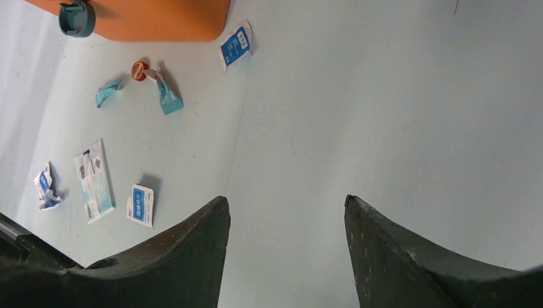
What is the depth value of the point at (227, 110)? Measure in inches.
Close to 15 inches.
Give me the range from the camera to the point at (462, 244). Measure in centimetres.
It's about 24 centimetres away.
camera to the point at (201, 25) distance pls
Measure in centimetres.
About 37 centimetres from the camera.
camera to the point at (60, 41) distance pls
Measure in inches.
The depth is 22 inches.
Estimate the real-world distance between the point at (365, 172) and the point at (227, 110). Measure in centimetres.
Around 17 centimetres, point to point.
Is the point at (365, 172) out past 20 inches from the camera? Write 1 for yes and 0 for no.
0
